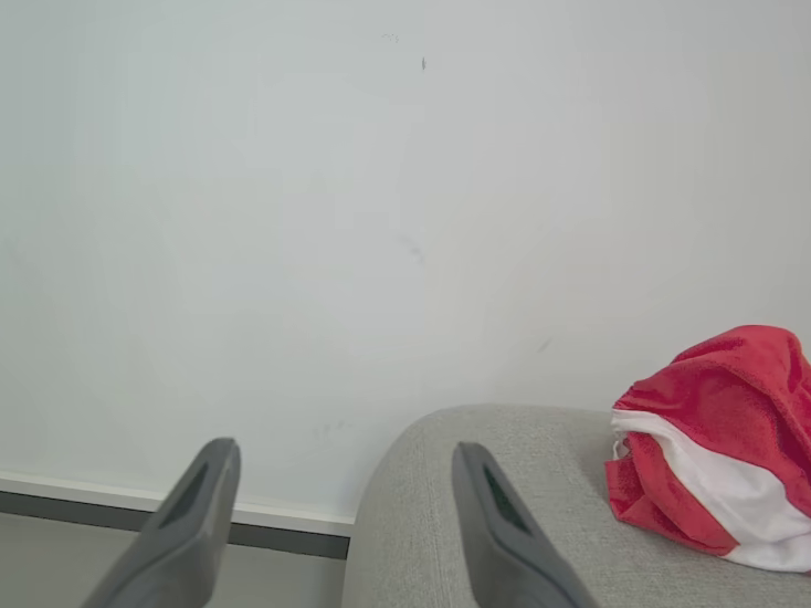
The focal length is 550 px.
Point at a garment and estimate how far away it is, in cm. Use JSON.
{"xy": [744, 469], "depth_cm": 27.0}
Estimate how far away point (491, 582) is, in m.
0.085
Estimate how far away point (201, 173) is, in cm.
51.0
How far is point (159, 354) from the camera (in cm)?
59.9
